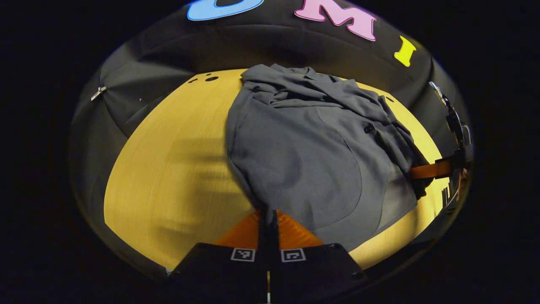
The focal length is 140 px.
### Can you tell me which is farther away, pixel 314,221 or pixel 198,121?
pixel 198,121

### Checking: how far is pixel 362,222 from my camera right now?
about 12.0 cm

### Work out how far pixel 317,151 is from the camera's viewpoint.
about 18.8 cm

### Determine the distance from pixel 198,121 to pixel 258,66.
about 25.3 cm

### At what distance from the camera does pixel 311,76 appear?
about 40.3 cm

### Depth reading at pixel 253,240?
about 8.1 cm

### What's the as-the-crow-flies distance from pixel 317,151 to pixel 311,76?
about 39.8 cm

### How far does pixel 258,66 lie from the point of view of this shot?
about 31.3 cm

